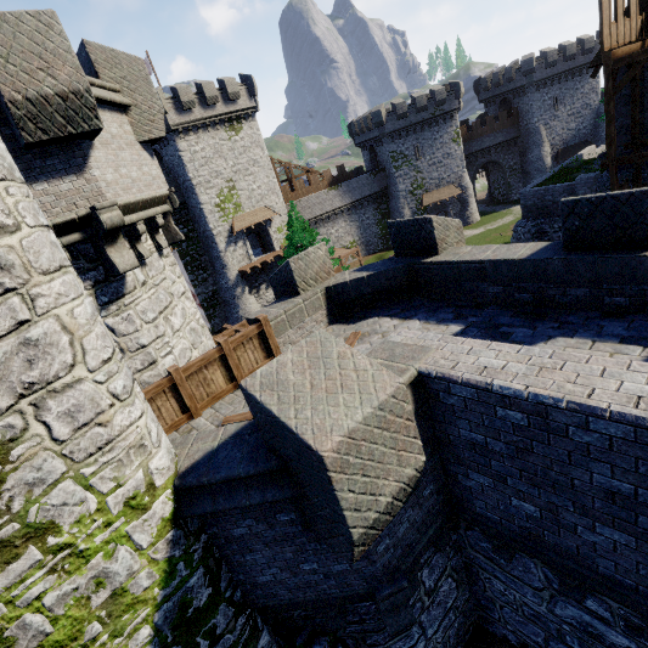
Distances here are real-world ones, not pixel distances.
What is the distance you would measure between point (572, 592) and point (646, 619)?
1052 millimetres

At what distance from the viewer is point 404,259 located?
10.1 m

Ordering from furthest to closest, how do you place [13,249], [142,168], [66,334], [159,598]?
[142,168], [159,598], [66,334], [13,249]

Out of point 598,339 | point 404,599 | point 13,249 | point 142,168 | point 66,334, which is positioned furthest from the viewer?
point 142,168

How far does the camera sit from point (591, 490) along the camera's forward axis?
14.5 ft

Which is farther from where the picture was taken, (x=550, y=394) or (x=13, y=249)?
(x=550, y=394)

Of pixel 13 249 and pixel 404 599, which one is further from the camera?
pixel 404 599

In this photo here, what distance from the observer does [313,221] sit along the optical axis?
159ft

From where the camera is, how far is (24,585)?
3697 mm

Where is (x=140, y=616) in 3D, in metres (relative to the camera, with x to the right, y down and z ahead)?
(-2.17, 3.45, 4.51)

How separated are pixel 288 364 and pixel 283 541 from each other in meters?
2.49

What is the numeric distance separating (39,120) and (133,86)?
3.73m

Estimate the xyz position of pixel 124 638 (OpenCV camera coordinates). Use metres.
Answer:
(-2.31, 3.63, 4.41)

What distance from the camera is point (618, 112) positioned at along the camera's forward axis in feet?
73.1

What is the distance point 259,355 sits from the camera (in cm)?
902

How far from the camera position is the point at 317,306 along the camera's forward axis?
10.1 metres

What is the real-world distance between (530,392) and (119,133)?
9623mm

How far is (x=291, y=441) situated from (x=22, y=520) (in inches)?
106

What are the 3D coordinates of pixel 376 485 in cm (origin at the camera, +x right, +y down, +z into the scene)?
(56, 175, 426)

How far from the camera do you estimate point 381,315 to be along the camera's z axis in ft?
32.9

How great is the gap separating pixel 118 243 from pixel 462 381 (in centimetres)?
710

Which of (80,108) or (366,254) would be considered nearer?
(80,108)

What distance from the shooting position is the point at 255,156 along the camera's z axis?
40462 mm
